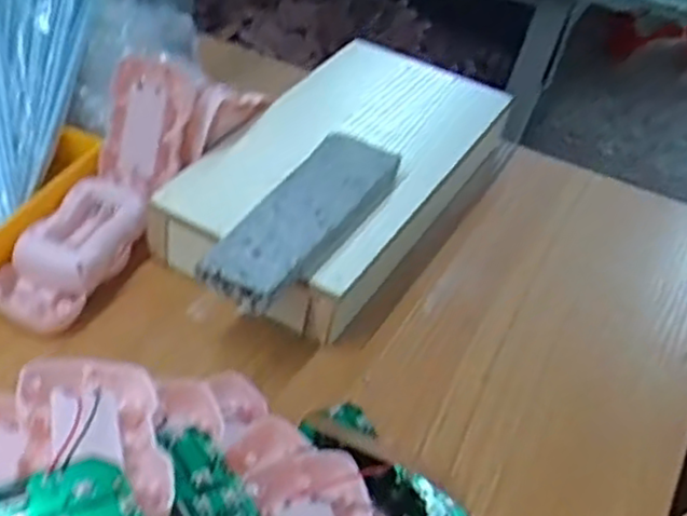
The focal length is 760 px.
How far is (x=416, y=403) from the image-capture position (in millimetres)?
425

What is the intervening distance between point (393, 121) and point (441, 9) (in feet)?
3.384

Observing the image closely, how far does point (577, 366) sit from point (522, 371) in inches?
1.23

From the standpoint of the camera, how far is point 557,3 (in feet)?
3.115

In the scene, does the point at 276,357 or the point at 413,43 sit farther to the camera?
the point at 413,43

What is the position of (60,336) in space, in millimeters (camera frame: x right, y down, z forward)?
(-162, 44, 413)

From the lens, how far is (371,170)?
48.8cm

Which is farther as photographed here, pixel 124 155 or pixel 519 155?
pixel 519 155

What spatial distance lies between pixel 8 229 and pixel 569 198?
38.5cm

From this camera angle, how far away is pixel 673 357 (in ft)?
1.564

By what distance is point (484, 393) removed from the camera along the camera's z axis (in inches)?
17.15

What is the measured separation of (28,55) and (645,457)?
17.25 inches

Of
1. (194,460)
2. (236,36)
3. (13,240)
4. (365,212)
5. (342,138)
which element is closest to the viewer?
(194,460)

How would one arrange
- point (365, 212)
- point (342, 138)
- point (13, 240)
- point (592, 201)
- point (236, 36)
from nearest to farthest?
point (13, 240)
point (365, 212)
point (342, 138)
point (592, 201)
point (236, 36)

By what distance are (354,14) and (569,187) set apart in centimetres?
97.5

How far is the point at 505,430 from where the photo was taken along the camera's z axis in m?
0.418

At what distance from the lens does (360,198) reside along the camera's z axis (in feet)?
1.514

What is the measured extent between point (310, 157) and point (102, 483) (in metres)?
0.290

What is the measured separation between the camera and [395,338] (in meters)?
0.457

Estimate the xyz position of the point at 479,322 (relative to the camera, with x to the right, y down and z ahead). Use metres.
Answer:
(0.078, 0.040, 0.475)

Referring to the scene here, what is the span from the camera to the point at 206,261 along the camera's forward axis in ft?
1.303

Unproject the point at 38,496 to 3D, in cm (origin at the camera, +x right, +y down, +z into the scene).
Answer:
(-9.8, 7.7, 22.8)
